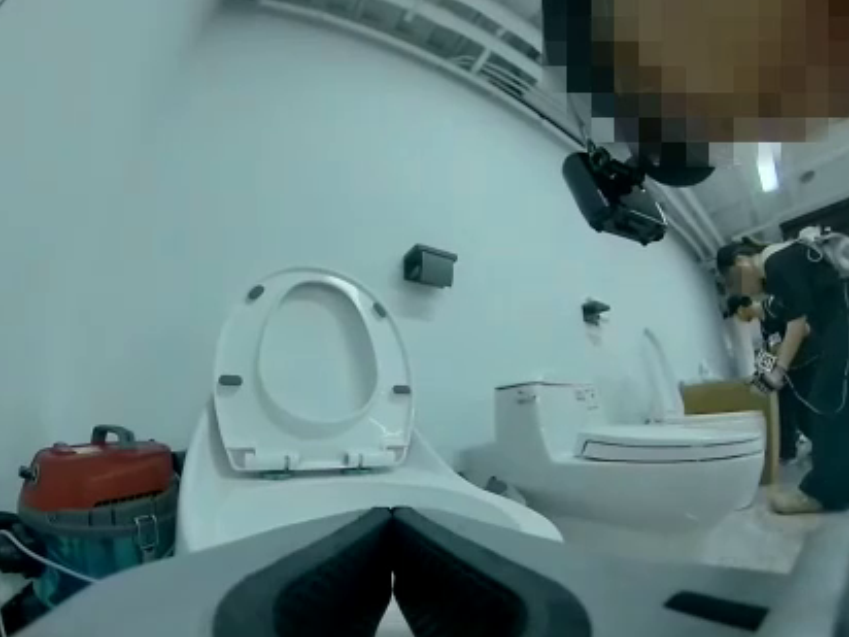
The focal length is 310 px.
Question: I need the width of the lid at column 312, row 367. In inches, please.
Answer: 14.2 inches.

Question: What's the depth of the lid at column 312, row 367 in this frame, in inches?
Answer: 22.9 inches.

